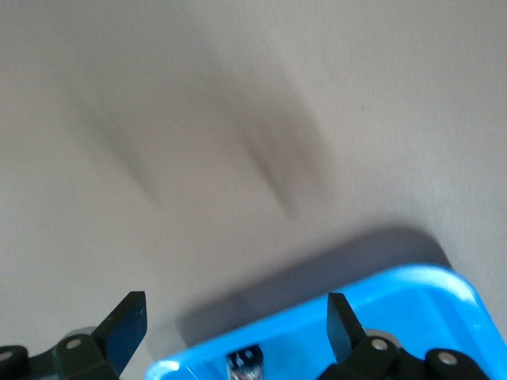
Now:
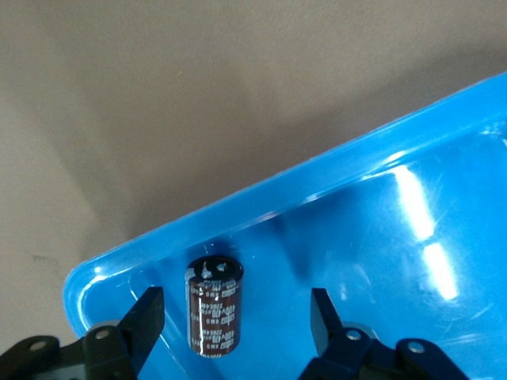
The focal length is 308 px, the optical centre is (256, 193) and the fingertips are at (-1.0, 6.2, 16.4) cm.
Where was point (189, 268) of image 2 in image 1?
[228, 358]
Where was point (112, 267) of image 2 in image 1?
[178, 363]
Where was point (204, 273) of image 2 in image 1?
[238, 361]
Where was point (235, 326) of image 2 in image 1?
out of view
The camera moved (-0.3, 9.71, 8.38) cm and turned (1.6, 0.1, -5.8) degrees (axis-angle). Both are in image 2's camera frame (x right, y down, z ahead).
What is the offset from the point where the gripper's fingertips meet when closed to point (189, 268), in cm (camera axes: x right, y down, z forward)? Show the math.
Same point in image 1: (228, 358)
Lens distortion: small
With the camera's turn undone = (228, 358) rotated by (-1.6, -0.1, 5.8) degrees = (210, 365)
Disparity in y = 365 − 268 = 97 px
Pixels from centre = 365 − 193 = 172 px
Depth = (focal length × move down − pixels from centre × move ahead) ÷ disparity = (308 × 9.71 − 172 × 8.38) ÷ 97 = (2990.68 − 1441.36) ÷ 97 = 1549.32 ÷ 97 = 16.0 cm
Right of the camera = (x − centre x) × depth ÷ focal length = (189 − 256) × 16.0 ÷ 308 = -3.5 cm
Down from the camera = (y − centre y) × depth ÷ focal length = (268 − 193) × 16.0 ÷ 308 = 3.9 cm
From the fingertips = (right, down, depth) − fingertips = (-3.5, 3.9, 16.0) − (-1.0, 6.2, 16.4) = (-2.5, -2.3, -0.4) cm
Would the fingertips close on that exact spot? no
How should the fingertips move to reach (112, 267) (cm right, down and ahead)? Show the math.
Same point in image 1: (178, 363)
Lens distortion: small
With the camera's turn undone = (178, 363) rotated by (-1.6, -0.1, 5.8) degrees = (159, 365)
Disparity in y = 365 − 267 = 98 px
Pixels from centre = 365 − 193 = 172 px
Depth = (focal length × move down − pixels from centre × move ahead) ÷ disparity = (308 × 9.71 − 172 × 8.38) ÷ 98 = (2990.68 − 1441.36) ÷ 98 = 1549.32 ÷ 98 = 15.8 cm
Right of the camera = (x − centre x) × depth ÷ focal length = (112 − 256) × 15.8 ÷ 308 = -7.4 cm
Down from the camera = (y − centre y) × depth ÷ focal length = (267 − 193) × 15.8 ÷ 308 = 3.8 cm
From the fingertips = (right, down, depth) − fingertips = (-7.4, 3.8, 15.8) − (-1.0, 6.2, 16.4) = (-6.4, -2.4, -0.6) cm
Would the fingertips close on that exact spot? no
